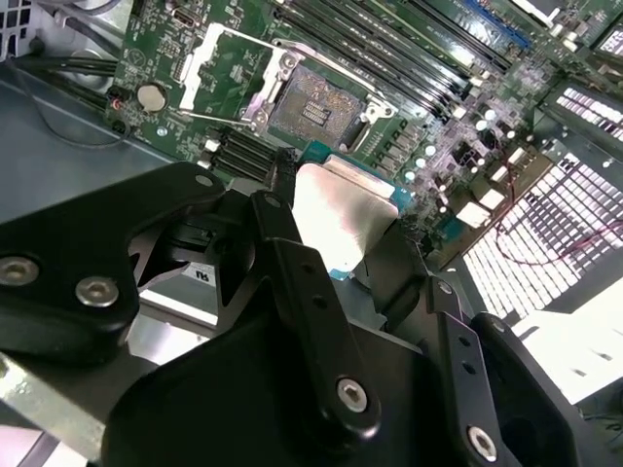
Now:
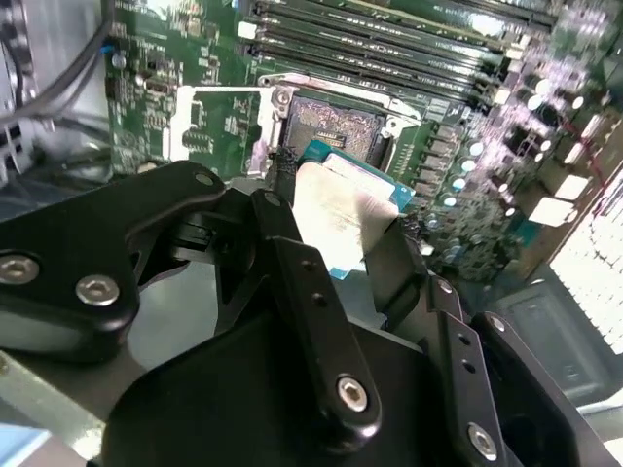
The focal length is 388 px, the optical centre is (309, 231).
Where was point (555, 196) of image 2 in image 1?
[479, 202]
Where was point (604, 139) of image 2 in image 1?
[523, 168]
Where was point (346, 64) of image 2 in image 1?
[348, 50]
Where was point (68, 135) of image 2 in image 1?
[75, 37]
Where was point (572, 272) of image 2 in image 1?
[478, 265]
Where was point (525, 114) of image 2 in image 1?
[472, 133]
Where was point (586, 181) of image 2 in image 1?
[503, 197]
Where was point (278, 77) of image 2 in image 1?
[290, 43]
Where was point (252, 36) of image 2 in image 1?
[280, 1]
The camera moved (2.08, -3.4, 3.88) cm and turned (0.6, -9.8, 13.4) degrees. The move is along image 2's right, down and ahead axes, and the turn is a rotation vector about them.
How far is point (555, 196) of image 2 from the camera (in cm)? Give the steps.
In image 1: (479, 202)
Lens distortion: small
Without the rotation = (479, 202) rotated by (-0.6, 9.8, -13.4) degrees = (552, 153)
Disparity in y = 153 - 196 = -43 px
Pixels from centre = 153 - 231 = -78 px
Depth = (focal length · move down - pixels from centre · move ahead) / disparity = (388 · (-3.4) - (-78) · 3.88) / (-43) = (-1319.2 - (-302.64)) / (-43) = -1016.56 / (-43) = 23.6 cm
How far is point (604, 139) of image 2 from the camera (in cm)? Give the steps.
In image 1: (523, 168)
Lens distortion: small
Without the rotation = (523, 168) rotated by (-0.6, 9.8, -13.4) degrees = (595, 103)
Disparity in y = 103 - 139 = -36 px
Pixels from centre = 103 - 231 = -128 px
Depth = (focal length · move down - pixels from centre · move ahead) / disparity = (388 · (-3.4) - (-128) · 3.88) / (-36) = (-1319.2 - (-496.64)) / (-36) = -822.56 / (-36) = 22.8 cm
